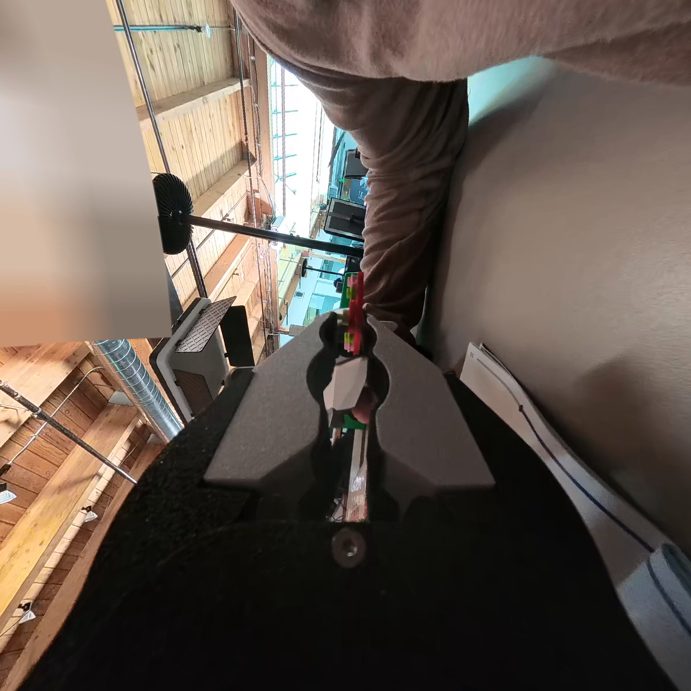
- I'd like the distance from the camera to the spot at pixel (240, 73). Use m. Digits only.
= 4.345
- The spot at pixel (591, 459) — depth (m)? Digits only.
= 0.097
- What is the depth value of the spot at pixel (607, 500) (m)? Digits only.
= 0.087
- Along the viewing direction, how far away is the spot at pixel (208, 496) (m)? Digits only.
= 0.061
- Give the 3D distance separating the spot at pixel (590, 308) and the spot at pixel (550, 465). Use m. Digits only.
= 0.061
